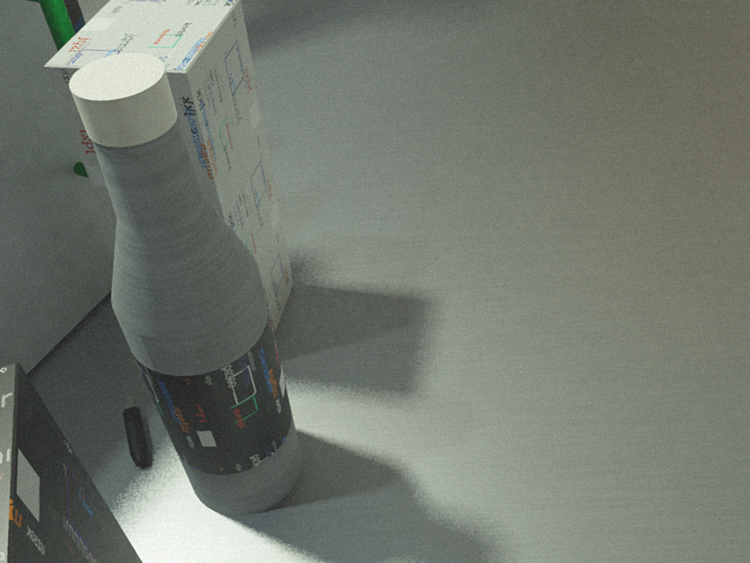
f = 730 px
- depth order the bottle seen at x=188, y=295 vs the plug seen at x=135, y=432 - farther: The plug
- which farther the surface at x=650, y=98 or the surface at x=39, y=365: The surface at x=650, y=98
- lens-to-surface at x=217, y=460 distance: 33.8 cm
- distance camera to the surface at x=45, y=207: 42.5 cm
